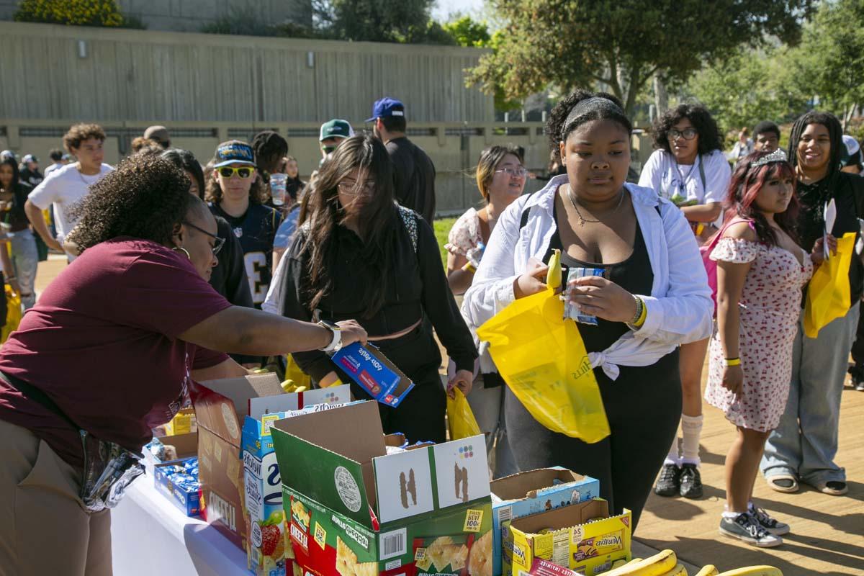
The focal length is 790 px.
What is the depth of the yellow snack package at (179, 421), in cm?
319.9
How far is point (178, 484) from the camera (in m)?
2.668
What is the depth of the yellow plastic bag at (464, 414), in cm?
324.6
